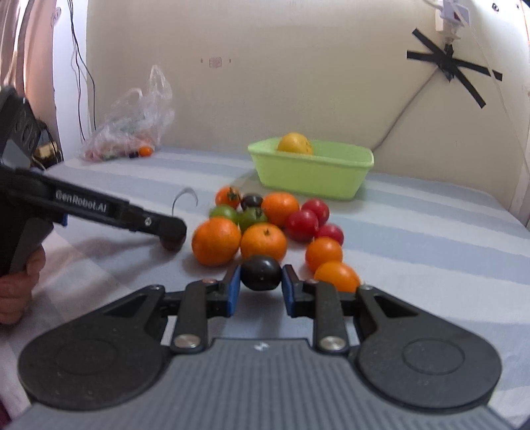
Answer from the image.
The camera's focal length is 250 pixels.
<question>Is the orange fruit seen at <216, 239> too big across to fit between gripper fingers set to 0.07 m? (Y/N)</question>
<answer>N</answer>
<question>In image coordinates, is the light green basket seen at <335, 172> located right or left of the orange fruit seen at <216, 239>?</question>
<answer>right</answer>
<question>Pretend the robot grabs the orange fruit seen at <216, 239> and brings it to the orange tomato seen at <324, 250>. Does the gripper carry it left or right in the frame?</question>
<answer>right</answer>
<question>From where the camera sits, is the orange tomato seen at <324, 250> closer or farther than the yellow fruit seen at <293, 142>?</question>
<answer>closer</answer>
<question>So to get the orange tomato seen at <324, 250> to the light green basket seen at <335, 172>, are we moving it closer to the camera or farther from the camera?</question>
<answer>farther</answer>
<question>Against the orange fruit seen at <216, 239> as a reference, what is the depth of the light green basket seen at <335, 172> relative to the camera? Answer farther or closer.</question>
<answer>farther</answer>
